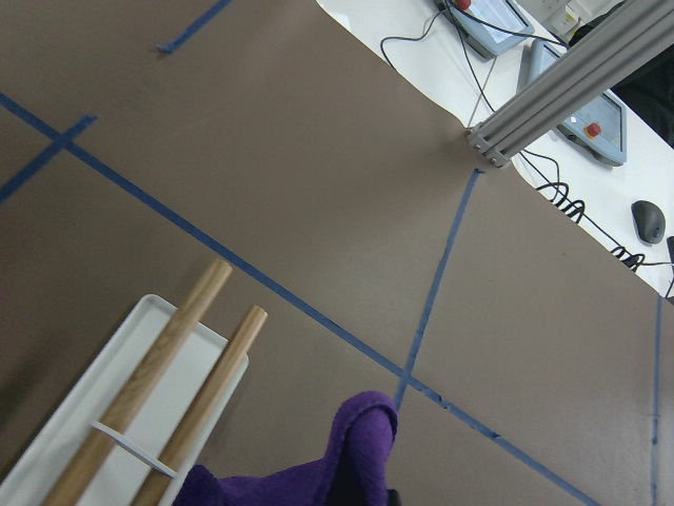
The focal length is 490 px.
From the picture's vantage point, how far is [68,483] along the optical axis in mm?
262

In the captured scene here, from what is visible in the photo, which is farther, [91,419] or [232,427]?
[232,427]

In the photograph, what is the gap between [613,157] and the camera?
3.560ft

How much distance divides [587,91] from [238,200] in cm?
43.9

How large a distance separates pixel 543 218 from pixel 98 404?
2.120ft

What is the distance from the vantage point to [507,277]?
0.659 metres

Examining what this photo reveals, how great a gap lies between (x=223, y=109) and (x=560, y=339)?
524 mm

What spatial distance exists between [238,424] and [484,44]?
36.10 inches

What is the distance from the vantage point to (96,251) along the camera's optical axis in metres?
0.422

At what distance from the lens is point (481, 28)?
102.4 cm

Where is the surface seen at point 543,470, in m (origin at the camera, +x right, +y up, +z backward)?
(0.238, -0.248, -0.564)

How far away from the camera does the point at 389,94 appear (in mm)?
685

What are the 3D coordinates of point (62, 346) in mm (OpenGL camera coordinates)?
(-216, -71, -383)

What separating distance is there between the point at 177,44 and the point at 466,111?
58.5 centimetres

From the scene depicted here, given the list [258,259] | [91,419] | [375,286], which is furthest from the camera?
[375,286]

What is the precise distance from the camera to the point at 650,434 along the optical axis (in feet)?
2.227

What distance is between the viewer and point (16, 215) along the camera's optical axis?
1.321ft

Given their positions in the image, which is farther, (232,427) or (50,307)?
(232,427)

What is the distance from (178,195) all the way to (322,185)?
16.7 centimetres

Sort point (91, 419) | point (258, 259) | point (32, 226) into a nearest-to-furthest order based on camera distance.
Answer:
point (91, 419)
point (32, 226)
point (258, 259)

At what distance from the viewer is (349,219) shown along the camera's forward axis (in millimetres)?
568

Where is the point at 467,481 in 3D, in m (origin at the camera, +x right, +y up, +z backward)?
(0.135, -0.235, -0.510)

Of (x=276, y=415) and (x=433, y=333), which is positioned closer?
(x=276, y=415)
